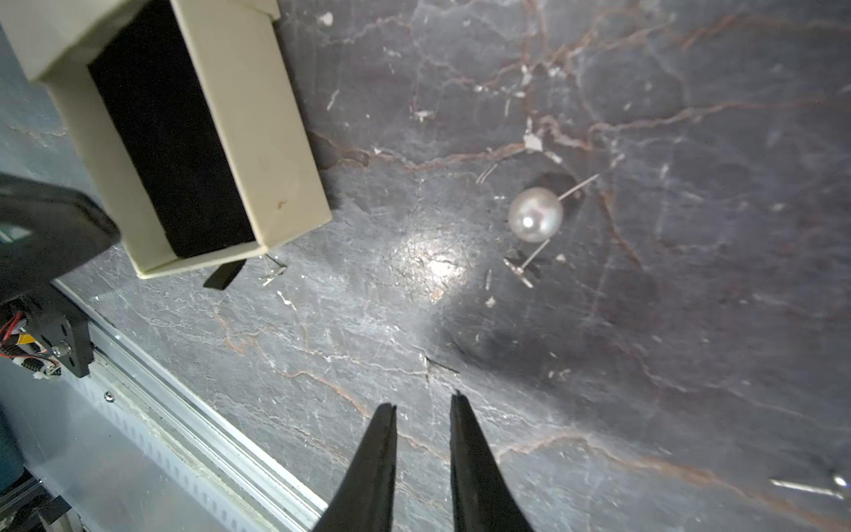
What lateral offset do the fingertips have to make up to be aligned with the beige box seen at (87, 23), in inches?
My estimate is 4.1 in to the left.
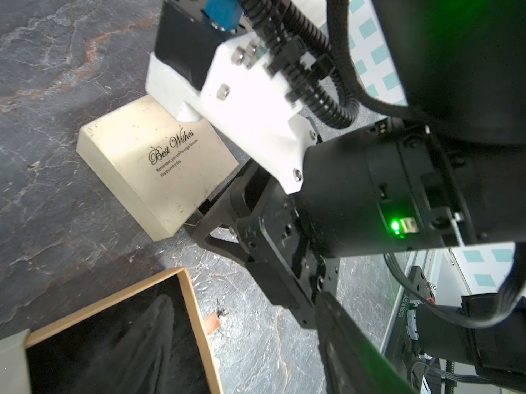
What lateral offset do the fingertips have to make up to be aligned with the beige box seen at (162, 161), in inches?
My estimate is 2.1 in to the left.
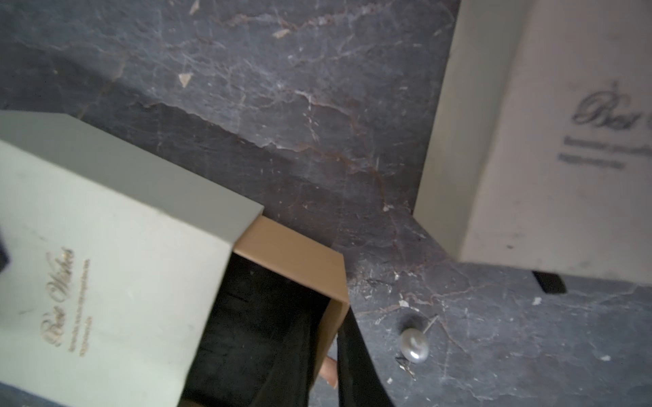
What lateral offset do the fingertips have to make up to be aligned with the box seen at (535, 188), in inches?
My estimate is 2.3 in to the right.
